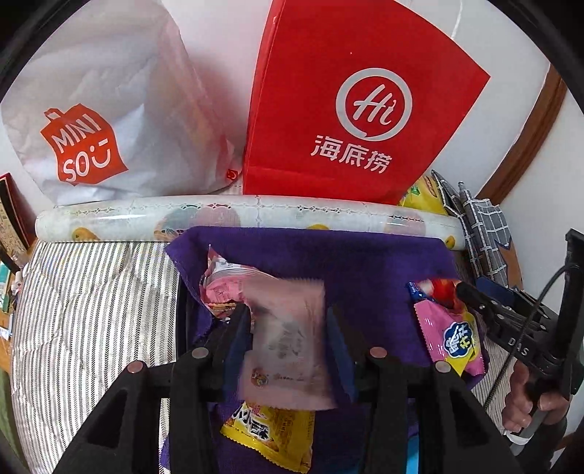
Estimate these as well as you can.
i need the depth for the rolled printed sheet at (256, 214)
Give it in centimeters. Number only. 20.3
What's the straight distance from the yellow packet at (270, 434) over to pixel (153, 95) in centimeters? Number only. 24.6
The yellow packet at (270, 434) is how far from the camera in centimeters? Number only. 10.4
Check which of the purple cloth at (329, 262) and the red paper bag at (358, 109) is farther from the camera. purple cloth
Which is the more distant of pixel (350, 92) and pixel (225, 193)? pixel (225, 193)
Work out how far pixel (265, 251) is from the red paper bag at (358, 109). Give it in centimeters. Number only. 16.8
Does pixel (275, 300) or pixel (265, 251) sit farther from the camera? pixel (265, 251)
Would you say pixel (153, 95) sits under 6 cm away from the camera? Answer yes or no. No
